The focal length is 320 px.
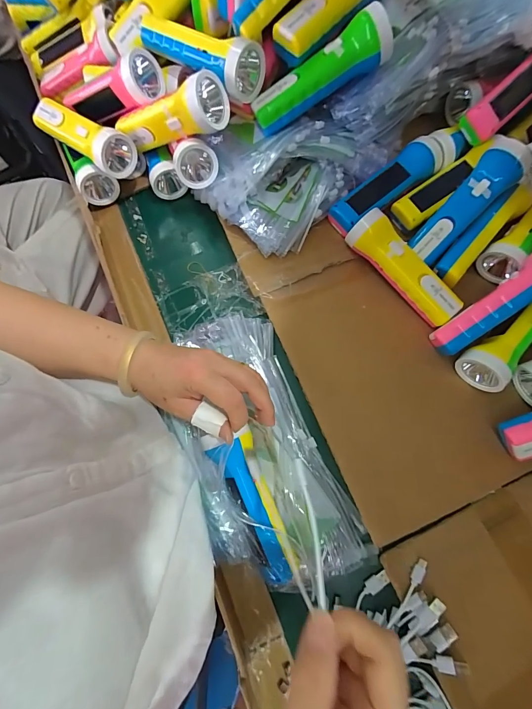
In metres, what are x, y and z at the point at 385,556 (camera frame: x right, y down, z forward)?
(0.128, 0.216, 0.345)

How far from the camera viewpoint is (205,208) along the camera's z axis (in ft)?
1.606

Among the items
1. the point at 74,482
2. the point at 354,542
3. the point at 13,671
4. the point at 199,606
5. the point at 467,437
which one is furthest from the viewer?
the point at 467,437

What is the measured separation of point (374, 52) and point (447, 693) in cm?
65.1

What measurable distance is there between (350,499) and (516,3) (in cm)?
59.2

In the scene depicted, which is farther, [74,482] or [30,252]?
[30,252]

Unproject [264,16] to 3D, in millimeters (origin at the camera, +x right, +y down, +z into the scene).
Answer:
(-1, -367, 351)

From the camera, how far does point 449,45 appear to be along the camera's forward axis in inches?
14.39

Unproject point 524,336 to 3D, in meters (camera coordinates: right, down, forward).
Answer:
(0.293, -0.020, 0.366)

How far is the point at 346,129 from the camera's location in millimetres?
410

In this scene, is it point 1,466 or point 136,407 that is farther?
point 136,407

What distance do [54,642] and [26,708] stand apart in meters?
0.024

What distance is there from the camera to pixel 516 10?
36.6 centimetres

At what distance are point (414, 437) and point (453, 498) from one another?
0.074m

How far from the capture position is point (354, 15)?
0.350 m

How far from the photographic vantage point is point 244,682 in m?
0.299

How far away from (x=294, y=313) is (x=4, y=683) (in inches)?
14.89

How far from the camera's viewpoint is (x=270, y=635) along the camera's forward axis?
338mm

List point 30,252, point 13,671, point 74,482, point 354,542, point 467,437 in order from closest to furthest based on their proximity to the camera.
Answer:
point 13,671
point 74,482
point 354,542
point 467,437
point 30,252

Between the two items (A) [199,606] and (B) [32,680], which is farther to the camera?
(A) [199,606]

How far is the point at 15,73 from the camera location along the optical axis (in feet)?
3.067

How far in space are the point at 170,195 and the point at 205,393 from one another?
0.356 metres

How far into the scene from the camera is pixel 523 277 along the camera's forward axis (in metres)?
0.353
